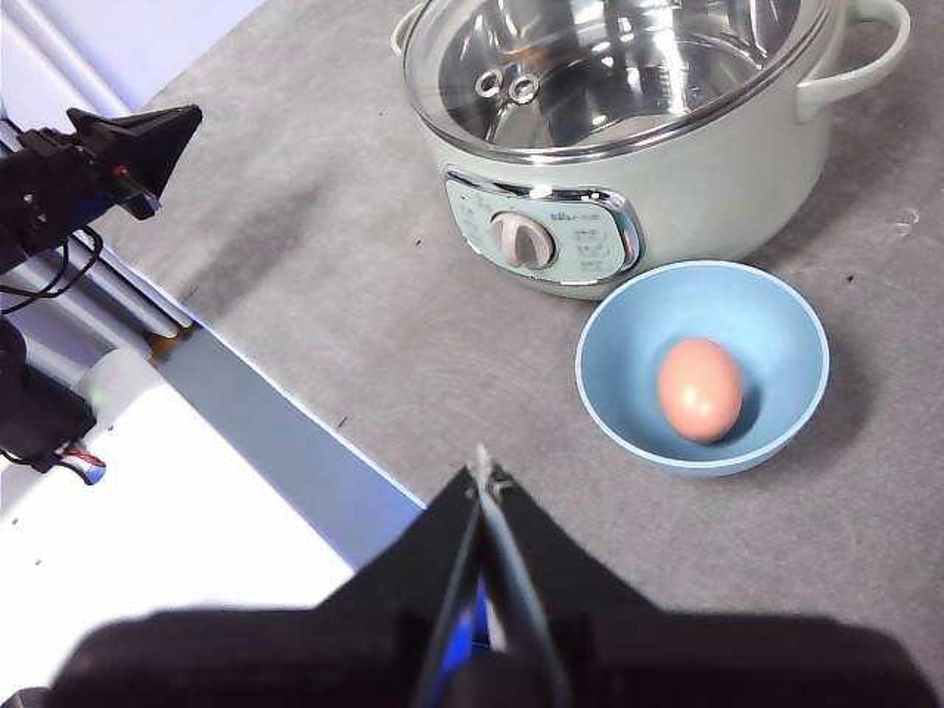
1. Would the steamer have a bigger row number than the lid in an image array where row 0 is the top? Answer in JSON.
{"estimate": "yes"}
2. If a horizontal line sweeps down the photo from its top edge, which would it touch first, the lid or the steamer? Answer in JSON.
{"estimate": "the lid"}
